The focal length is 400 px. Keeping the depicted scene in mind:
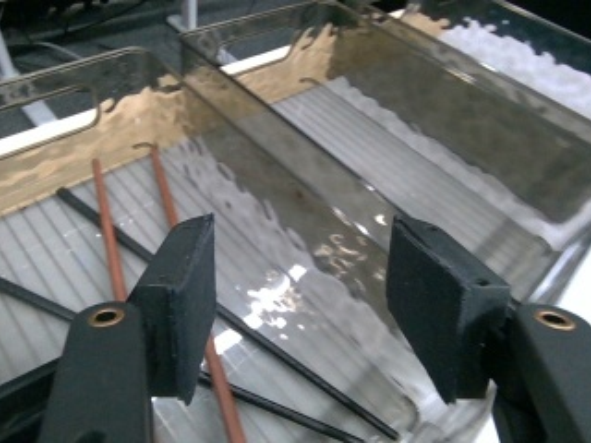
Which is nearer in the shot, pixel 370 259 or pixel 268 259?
pixel 370 259

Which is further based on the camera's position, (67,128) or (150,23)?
(150,23)

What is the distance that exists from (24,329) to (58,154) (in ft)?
0.371

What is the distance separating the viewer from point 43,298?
20.3 centimetres

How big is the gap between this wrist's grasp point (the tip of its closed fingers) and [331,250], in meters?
0.087

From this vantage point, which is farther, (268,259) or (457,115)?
(457,115)

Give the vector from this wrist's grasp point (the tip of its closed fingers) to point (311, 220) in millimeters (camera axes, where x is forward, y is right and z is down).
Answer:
(86, 6, -8)

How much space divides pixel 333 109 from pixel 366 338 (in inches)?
8.78

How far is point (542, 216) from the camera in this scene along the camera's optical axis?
0.306 m

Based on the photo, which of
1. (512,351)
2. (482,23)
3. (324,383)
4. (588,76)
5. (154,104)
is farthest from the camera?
(482,23)

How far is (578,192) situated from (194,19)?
1.772 m

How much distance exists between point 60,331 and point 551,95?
0.472 m

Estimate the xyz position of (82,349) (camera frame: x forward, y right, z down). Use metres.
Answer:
(0.057, -0.032, 0.019)

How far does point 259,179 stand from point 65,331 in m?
0.127

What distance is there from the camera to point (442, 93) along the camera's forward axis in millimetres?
314

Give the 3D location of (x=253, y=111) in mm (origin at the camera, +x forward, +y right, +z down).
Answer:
(233, -25, -64)

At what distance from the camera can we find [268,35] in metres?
0.329

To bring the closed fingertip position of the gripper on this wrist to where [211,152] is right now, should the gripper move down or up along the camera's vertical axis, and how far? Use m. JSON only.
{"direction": "up", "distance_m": 0.049}

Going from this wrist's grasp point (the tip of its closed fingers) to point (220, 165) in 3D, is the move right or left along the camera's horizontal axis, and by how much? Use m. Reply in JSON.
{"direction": "left", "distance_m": 0.047}

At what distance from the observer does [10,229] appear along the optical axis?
22.5cm

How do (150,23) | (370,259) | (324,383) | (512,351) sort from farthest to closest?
1. (150,23)
2. (324,383)
3. (370,259)
4. (512,351)

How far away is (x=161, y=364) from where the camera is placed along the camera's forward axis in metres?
0.072

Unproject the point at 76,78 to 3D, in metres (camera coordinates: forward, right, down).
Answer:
(0.226, -0.129, -0.084)

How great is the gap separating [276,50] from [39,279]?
0.254m

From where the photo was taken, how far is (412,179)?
0.325 metres

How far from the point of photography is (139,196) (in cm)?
26.0

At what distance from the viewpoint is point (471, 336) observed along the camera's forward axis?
74 mm
